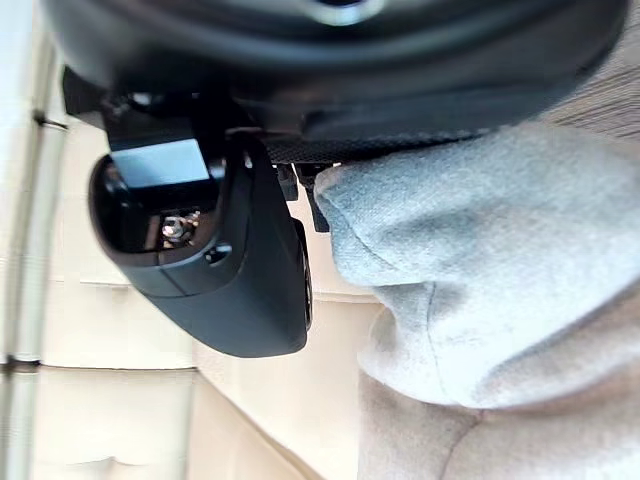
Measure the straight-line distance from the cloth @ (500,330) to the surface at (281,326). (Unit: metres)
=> Looks like 0.06m.
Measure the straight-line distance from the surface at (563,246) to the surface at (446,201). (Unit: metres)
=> Looks like 0.03m.
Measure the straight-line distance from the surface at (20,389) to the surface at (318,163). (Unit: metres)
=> Looks like 1.12m.
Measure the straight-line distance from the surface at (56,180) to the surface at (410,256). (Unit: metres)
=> Looks like 1.09m.
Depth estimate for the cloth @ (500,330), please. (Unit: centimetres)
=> The depth is 8cm.
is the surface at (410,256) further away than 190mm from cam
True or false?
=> False
